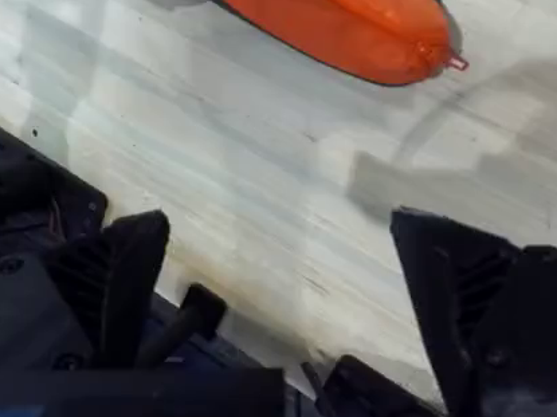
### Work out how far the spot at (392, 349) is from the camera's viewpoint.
458 millimeters.

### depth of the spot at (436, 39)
326 millimeters.

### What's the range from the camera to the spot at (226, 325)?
522 millimeters.

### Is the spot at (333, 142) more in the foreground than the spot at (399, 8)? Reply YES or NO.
NO.

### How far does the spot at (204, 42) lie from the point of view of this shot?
455 millimeters.

